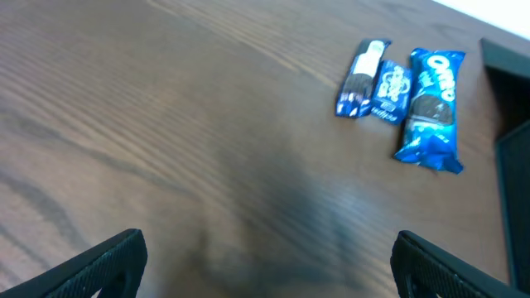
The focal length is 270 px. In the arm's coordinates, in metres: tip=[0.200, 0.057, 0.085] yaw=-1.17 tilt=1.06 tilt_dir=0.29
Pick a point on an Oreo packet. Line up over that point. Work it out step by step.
Oreo packet: pixel (427, 150)
Spot straight below the gripper: (235, 283)
Gap right in the image: about 0.157 m
Gap up in the image: about 0.106 m
Image right, in the arm's axes = (cos(yaw), sin(yaw)) = (cos(-1.17), sin(-1.17)) = (0.390, -0.921)
Image up, in the arm's axes = (-sin(yaw), cos(yaw)) = (0.921, 0.390)
Move = gap right * image right + gap up * image up = 0.157 * (0.390, -0.921) + 0.106 * (0.921, 0.390) = (0.159, -0.103) m
Goal = tip + move = (0.200, 0.057) + (0.159, -0.103) = (0.359, -0.046) m
Length of the move = sqrt(0.159^2 + (-0.103)^2) = 0.189 m
Lined up before moving (within 0.02 m)? 0.189 >= 0.02, so no
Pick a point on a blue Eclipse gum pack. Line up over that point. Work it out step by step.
Blue Eclipse gum pack: pixel (391, 98)
Spot straight below the gripper: (235, 283)
Gap right in the image: about 0.143 m
Gap up in the image: about 0.172 m
Image right, in the arm's axes = (cos(yaw), sin(yaw)) = (cos(-1.17), sin(-1.17)) = (0.390, -0.921)
Image up, in the arm's axes = (-sin(yaw), cos(yaw)) = (0.921, 0.390)
Move = gap right * image right + gap up * image up = 0.143 * (0.390, -0.921) + 0.172 * (0.921, 0.390) = (0.214, -0.065) m
Goal = tip + move = (0.200, 0.057) + (0.214, -0.065) = (0.414, -0.008) m
Length of the move = sqrt(0.214^2 + (-0.065)^2) = 0.224 m
Lined up before moving (within 0.02 m)? 0.224 >= 0.02, so no
